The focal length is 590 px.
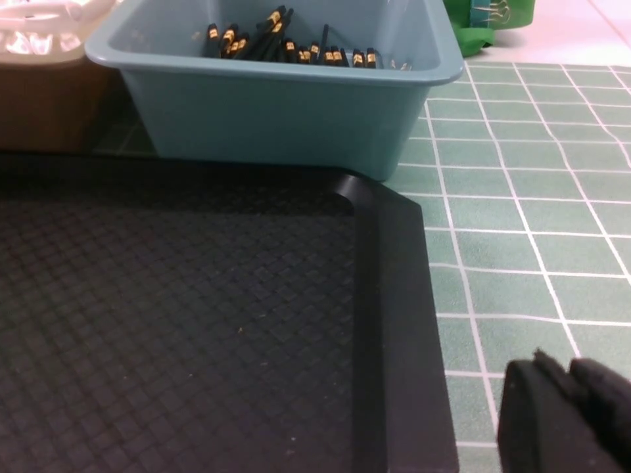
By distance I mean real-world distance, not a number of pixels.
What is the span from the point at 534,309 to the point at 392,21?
36.3 centimetres

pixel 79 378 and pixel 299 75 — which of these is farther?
pixel 299 75

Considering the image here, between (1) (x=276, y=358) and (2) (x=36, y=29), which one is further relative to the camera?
(2) (x=36, y=29)

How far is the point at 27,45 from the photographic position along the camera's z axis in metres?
0.435

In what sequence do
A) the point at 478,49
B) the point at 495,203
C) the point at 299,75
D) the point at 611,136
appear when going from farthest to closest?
the point at 478,49, the point at 611,136, the point at 495,203, the point at 299,75

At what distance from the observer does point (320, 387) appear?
0.921 feet

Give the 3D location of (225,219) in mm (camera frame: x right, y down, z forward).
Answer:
(-58, -11, 386)

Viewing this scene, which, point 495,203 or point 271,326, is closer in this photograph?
point 271,326

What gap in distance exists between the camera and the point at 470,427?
0.264 metres

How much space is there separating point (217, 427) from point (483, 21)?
50.6cm

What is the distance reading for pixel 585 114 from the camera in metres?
0.517

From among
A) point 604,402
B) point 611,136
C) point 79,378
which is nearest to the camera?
point 604,402

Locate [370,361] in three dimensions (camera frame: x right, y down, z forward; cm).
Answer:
(2.6, 5.9, 27.8)

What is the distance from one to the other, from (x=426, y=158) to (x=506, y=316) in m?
0.170

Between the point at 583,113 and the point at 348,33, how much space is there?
0.775 feet

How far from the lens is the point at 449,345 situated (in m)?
0.303

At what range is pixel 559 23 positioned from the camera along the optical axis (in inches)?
27.94

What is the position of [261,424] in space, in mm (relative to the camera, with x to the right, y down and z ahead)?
(-24, 84, 264)

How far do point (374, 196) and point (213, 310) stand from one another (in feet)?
0.404

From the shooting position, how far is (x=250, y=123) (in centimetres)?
38.4

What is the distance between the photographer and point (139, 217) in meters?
0.387

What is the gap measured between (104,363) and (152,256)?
82 mm

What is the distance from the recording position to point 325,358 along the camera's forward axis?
29.5cm
